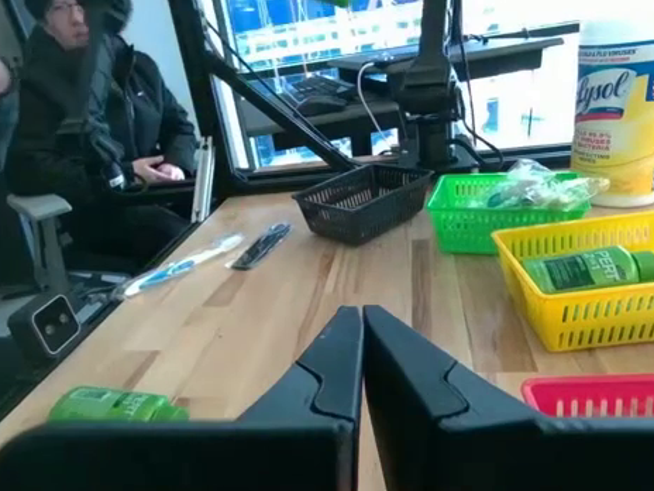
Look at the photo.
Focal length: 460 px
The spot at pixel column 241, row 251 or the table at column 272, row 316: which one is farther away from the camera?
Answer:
The spot at pixel column 241, row 251
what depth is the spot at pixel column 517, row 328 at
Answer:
Around 376 millimetres
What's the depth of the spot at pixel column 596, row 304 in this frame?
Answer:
Around 313 millimetres
